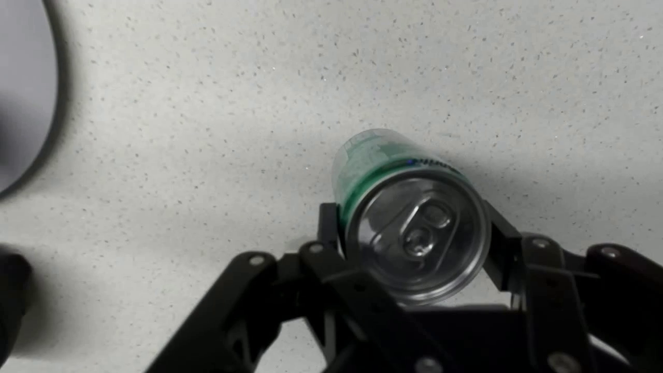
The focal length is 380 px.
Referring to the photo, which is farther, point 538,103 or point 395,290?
point 538,103

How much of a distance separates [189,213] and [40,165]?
0.119 metres

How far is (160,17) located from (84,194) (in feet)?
0.517

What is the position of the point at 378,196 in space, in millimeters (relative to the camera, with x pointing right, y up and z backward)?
(17, -6, -145)

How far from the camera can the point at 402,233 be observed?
0.149m

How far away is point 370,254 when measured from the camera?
0.150m

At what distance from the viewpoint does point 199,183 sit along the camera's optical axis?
1.028 ft

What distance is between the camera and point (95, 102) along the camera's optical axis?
0.287m

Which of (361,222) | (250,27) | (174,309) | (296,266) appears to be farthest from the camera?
(174,309)

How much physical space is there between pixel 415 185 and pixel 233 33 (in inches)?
7.83

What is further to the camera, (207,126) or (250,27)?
(207,126)

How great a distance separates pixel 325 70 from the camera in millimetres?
287

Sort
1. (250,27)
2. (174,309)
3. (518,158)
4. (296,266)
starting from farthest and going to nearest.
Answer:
1. (174,309)
2. (518,158)
3. (250,27)
4. (296,266)

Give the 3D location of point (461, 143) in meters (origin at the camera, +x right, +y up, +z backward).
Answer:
(0.105, 0.032, -0.312)

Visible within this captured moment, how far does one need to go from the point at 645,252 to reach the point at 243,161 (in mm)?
380

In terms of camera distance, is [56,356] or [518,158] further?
[56,356]

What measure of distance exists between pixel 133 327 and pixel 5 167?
176 millimetres

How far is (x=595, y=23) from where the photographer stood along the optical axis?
0.931ft

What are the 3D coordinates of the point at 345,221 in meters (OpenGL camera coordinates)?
(0.004, -0.016, -0.149)

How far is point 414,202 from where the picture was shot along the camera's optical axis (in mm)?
146

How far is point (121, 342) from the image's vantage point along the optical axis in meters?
0.365

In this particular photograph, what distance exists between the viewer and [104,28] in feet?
0.884

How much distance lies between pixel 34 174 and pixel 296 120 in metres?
0.215
